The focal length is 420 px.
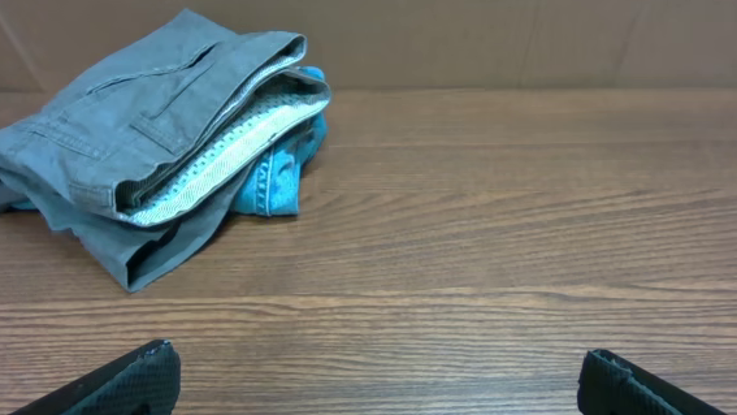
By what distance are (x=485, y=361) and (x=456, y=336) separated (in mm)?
25

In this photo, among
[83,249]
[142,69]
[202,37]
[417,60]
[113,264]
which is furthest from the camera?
[417,60]

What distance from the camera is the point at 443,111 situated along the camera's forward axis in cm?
55.5

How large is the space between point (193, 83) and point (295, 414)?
269 mm

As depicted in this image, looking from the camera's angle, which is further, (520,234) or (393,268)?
(520,234)

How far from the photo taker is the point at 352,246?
0.353 m

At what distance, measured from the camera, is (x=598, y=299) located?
1.001 feet

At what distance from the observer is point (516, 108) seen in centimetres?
56.2

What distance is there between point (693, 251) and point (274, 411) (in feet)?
1.160

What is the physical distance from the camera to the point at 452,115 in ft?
1.787

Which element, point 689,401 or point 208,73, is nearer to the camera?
point 689,401

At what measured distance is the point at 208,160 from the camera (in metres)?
0.346

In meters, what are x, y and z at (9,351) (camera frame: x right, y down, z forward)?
(-0.233, 0.094, 0.278)

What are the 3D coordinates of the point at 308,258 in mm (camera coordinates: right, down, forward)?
(-48, 41, 344)

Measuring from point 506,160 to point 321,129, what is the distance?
210 millimetres

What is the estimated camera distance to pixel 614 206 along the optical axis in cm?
39.3

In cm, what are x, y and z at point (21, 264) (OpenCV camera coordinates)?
(-27.6, 4.6, 34.1)

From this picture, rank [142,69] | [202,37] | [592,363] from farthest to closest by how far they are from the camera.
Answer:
1. [202,37]
2. [142,69]
3. [592,363]

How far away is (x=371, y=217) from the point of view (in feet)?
1.255

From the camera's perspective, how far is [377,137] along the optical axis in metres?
0.502

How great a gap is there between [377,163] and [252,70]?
16.2 centimetres

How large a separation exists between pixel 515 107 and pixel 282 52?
13.26 inches

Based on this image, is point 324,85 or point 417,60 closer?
point 324,85
